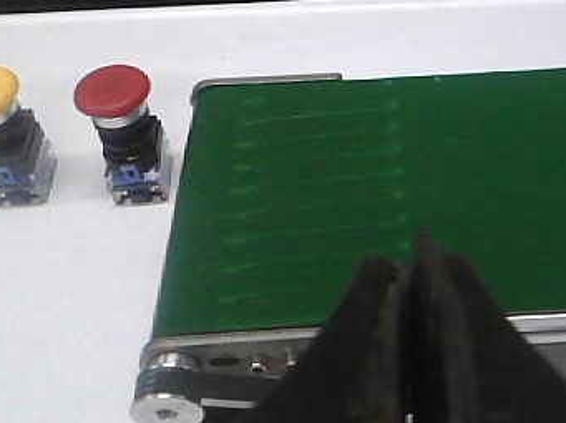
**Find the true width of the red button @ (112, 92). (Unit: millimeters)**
The span of the red button @ (112, 92) from edge to edge is 37mm.

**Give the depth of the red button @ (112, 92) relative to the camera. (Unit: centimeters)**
Measured from the camera, the red button @ (112, 92) is 42.2cm away.

